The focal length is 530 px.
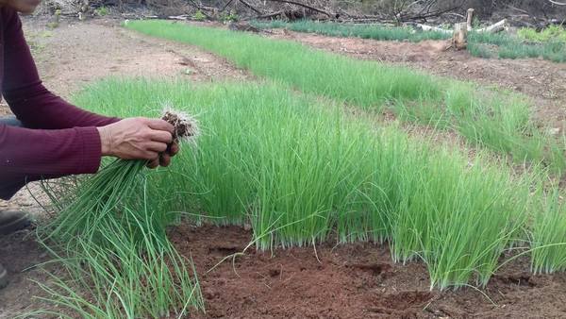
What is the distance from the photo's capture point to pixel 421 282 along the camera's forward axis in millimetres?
1478

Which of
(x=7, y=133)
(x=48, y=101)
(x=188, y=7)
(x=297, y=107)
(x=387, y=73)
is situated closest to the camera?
(x=7, y=133)

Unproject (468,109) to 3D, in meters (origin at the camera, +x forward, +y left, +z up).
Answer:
(3.64, -1.28, 0.34)

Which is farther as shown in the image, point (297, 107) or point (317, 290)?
point (297, 107)

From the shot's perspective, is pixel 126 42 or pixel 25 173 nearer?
pixel 25 173

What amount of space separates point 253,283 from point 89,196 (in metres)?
0.55

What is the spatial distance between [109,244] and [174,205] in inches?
12.3

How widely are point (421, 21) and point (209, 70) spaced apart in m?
10.8

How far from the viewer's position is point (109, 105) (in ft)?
9.16

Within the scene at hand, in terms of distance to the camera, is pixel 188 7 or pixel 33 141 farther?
pixel 188 7

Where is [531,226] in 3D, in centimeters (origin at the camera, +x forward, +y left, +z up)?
(165, -78, -21)

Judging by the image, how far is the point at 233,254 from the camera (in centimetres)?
159

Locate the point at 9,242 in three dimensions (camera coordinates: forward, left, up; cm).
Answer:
(184, 95, -29)

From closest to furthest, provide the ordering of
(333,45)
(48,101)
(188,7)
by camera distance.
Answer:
1. (48,101)
2. (333,45)
3. (188,7)

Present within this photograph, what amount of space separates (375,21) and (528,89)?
1094 centimetres

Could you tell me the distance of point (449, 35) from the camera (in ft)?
31.1

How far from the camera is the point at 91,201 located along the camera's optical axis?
5.12 ft

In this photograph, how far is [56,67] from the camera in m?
6.65

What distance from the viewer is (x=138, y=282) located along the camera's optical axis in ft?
4.24

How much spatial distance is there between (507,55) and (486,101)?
11.6 ft

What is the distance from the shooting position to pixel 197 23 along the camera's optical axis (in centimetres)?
1516

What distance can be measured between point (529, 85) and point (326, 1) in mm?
13088

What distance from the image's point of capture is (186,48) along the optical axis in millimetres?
9055
